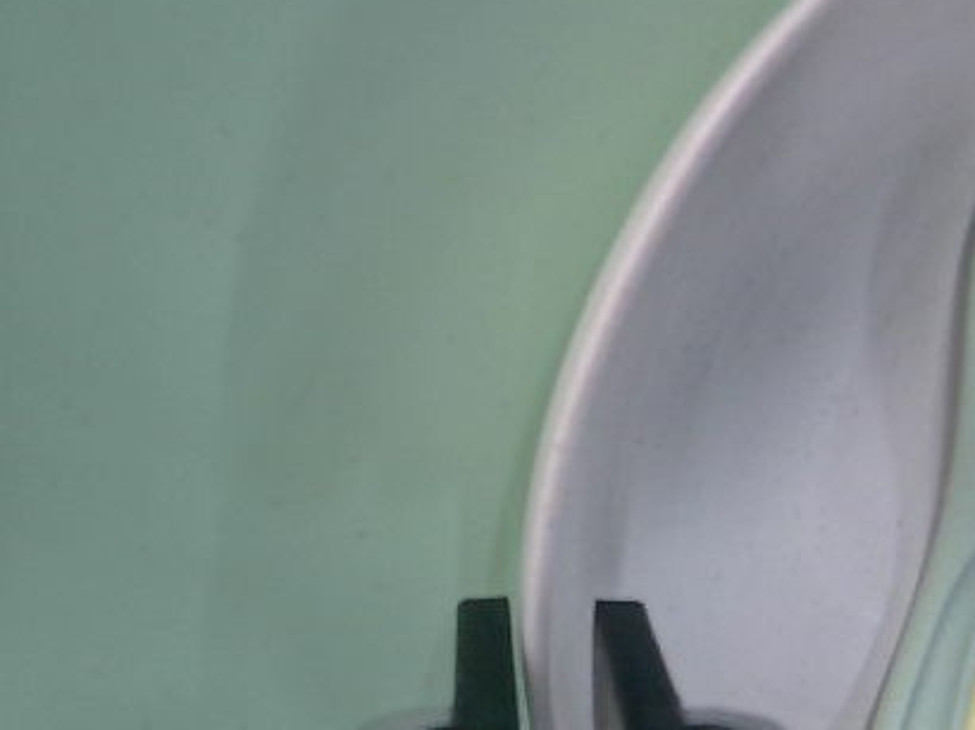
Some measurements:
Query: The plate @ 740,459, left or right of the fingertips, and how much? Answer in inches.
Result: With respect to the gripper tips, the lateral displacement of the plate @ 740,459 is 1.1 inches right.
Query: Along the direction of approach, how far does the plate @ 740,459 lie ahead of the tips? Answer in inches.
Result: The along-axis distance from the fingertips to the plate @ 740,459 works out to 0.8 inches.
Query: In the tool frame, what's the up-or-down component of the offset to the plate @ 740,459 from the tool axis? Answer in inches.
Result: The vertical component of the plate @ 740,459's offset from the gripper axis, in the wrist image, is 1.0 inches up.
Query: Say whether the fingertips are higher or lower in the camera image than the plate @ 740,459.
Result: The fingertips are lower in the camera image.
